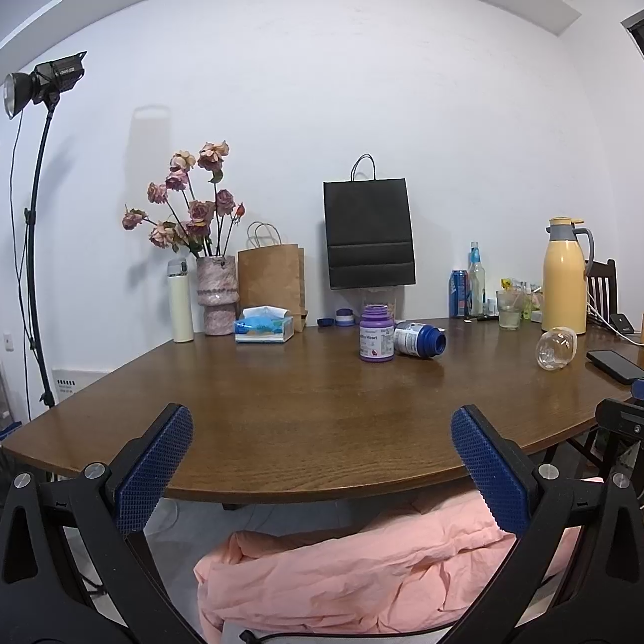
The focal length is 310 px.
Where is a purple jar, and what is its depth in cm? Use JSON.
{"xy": [376, 326], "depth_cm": 51.4}
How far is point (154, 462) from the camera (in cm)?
7.4
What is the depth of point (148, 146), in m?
0.882
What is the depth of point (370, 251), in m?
0.870
